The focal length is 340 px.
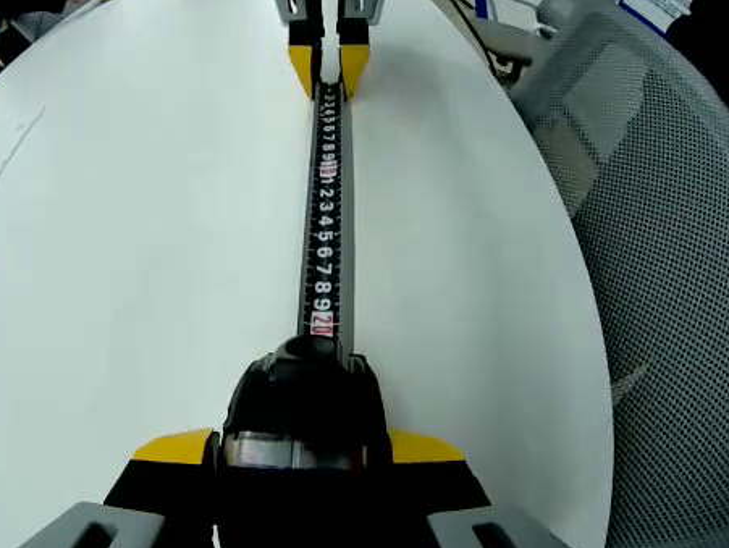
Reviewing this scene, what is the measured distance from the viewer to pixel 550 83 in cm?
25.4

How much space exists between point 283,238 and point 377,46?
275 millimetres

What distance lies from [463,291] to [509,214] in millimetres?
74

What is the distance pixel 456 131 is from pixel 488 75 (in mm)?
132

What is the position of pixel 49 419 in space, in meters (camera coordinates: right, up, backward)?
(-0.184, -0.090, -0.125)

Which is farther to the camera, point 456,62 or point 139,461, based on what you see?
point 456,62

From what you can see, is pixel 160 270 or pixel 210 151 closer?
pixel 160 270

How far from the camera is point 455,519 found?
60 millimetres

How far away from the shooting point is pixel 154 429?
13.7cm

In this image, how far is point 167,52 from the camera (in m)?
0.324

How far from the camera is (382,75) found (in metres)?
0.290

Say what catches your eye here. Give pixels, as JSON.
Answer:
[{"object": "mesh chair", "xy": [681, 240]}]

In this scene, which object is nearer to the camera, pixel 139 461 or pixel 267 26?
pixel 139 461

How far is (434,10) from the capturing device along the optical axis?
41.2 cm

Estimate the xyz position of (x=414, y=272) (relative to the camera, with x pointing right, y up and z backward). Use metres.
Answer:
(0.028, 0.001, -0.192)

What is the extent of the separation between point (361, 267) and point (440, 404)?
85mm

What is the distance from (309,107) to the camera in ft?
0.842

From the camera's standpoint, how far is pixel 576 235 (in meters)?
0.239
